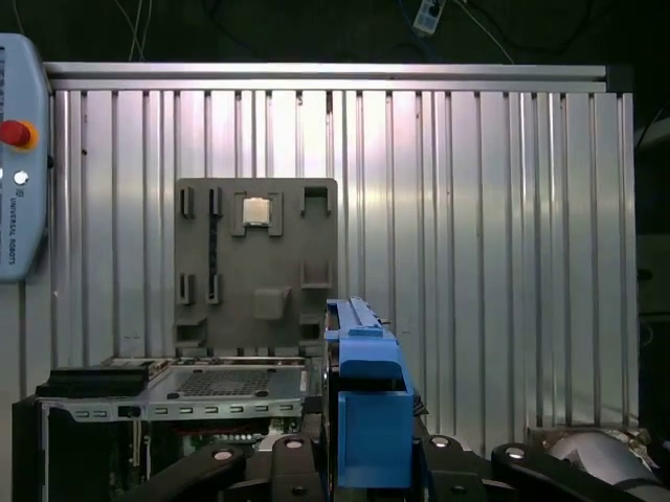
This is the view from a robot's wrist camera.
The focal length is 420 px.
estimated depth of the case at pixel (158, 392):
389mm.
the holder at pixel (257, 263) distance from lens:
534mm.
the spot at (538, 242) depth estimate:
561mm.
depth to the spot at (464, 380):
553mm.
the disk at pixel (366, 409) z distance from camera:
116mm.
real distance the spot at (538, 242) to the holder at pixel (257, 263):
378mm.
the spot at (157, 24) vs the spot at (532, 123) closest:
The spot at (532, 123).
